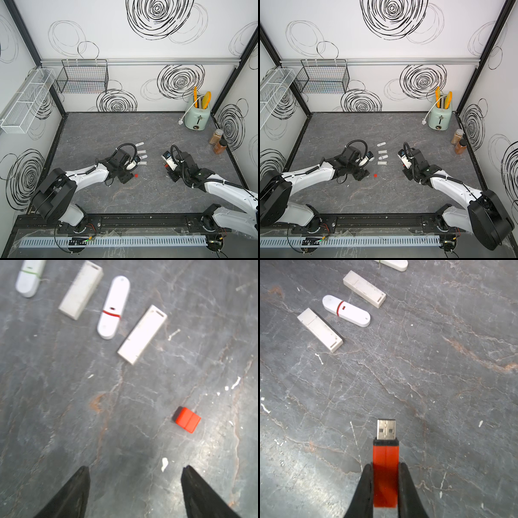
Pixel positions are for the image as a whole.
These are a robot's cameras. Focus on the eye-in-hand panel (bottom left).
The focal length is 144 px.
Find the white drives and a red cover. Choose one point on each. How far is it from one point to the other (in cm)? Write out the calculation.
White drives: at (141, 335), depth ≈ 13.9 cm
Red cover: at (188, 420), depth ≈ 12.9 cm
Difference across the image ≈ 8.5 cm
Depth difference = 13.9 - 12.9 = 1.0 cm
Distance = √(difference across the image² + depth difference²) = √(8.5² + 1.0²) = 8.6 cm
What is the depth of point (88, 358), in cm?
14.6
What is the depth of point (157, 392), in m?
0.14
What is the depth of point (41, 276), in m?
0.16
